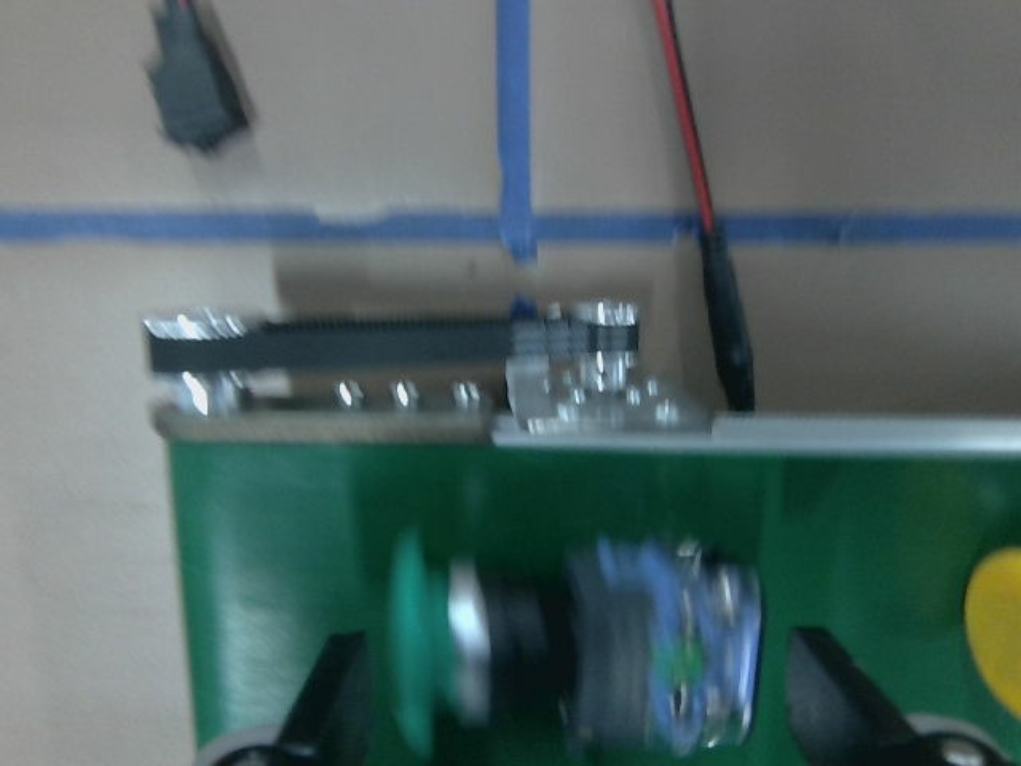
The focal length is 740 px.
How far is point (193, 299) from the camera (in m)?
0.237
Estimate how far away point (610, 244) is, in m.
0.236
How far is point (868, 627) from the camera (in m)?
0.185
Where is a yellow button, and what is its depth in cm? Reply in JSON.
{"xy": [994, 589], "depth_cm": 18.1}
